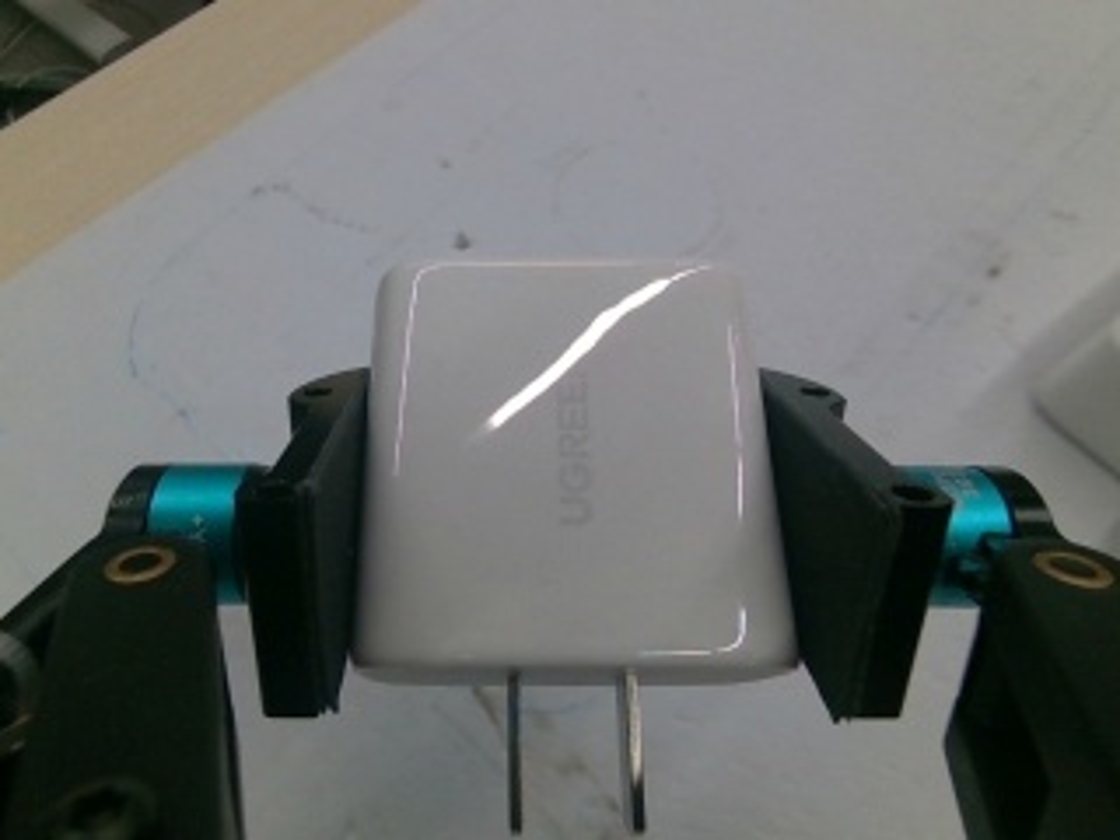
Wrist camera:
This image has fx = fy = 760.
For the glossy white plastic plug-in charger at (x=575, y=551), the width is 5 cm.
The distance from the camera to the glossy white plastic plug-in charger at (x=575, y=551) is 9 cm.
